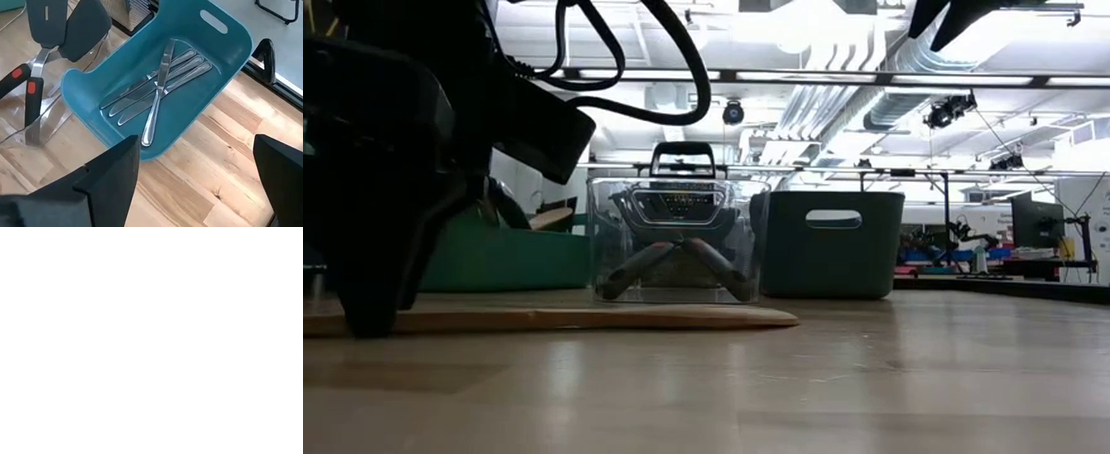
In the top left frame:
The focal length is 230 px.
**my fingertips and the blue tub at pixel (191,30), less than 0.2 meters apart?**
No

